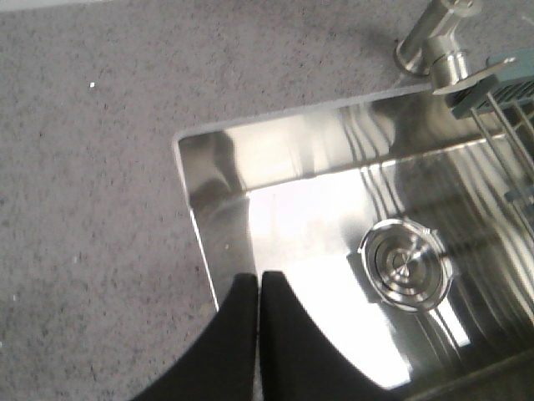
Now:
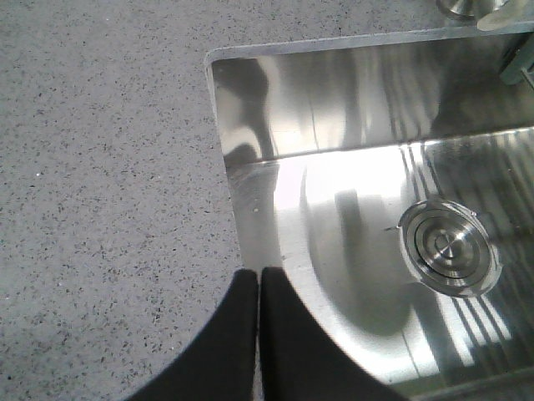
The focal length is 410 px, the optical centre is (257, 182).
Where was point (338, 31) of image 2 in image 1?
[301, 99]
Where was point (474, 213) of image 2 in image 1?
[428, 230]
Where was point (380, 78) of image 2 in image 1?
[342, 127]
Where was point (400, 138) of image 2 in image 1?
[361, 162]
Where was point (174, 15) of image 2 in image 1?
[137, 92]
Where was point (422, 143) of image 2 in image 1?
[380, 164]
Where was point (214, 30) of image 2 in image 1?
[179, 107]
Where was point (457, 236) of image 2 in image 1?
[412, 254]
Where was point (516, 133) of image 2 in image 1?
[465, 147]
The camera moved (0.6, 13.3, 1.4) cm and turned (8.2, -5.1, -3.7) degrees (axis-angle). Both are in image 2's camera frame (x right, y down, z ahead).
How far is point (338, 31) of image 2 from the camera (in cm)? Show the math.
Same point in image 1: (301, 99)
Lens distortion: small
Without the rotation = (301, 99) rotated by (-8.2, 5.1, 3.7) degrees = (341, 162)
Parallax in y = 162 − 31 = 131 px
Pixels from centre = 162 − 182 = -20 px
Depth = (focal length × move down − pixels from centre × move ahead) ÷ parallax = (410 × 13.3 − (-20) × 1.4) ÷ 131 = (5453 − (-28)) ÷ 131 = 5481 ÷ 131 = 41.8 cm
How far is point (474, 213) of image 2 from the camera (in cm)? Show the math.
Same point in image 1: (428, 230)
Lens distortion: small
Without the rotation = (428, 230) rotated by (-8.2, 5.1, 3.7) degrees = (473, 308)
Parallax in y = 308 − 213 = 95 px
Pixels from centre = 308 − 182 = 126 px
Depth = (focal length × move down − pixels from centre × move ahead) ÷ parallax = (410 × 13.3 − 126 × 1.4) ÷ 95 = (5453 − 176.4) ÷ 95 = 5276.6 ÷ 95 = 55.5 cm
